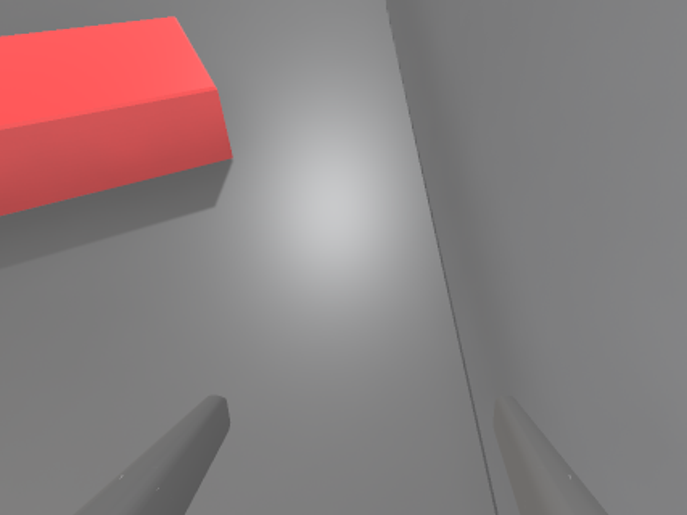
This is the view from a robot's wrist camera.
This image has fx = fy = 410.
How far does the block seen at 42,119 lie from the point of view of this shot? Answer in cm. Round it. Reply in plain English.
The block seen at 42,119 has a depth from the camera of 19 cm.
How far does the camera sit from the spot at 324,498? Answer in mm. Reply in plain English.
The range from the camera to the spot at 324,498 is 149 mm.
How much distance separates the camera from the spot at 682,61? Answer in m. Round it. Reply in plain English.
From the viewpoint of this photo, the spot at 682,61 is 0.10 m away.
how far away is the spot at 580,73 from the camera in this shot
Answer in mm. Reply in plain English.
The spot at 580,73 has a depth from the camera of 138 mm.
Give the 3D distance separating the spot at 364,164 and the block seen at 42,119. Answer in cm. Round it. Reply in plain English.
The segment joining the spot at 364,164 and the block seen at 42,119 has a length of 14 cm.
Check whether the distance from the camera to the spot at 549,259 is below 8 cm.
No.
